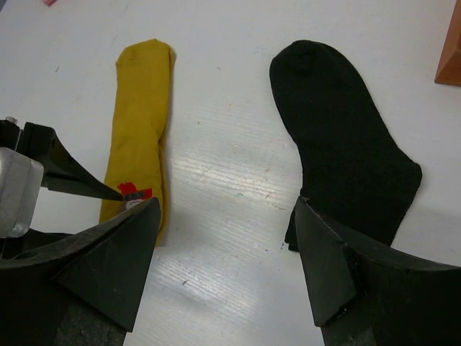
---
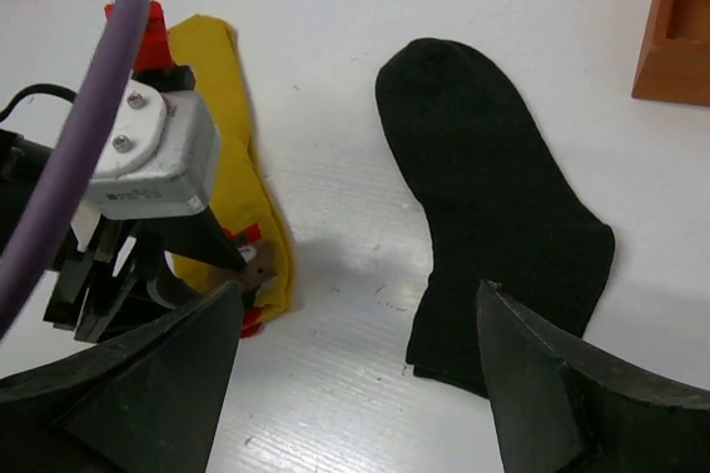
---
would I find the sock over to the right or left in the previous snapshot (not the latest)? Right
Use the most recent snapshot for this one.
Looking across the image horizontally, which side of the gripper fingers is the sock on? Left
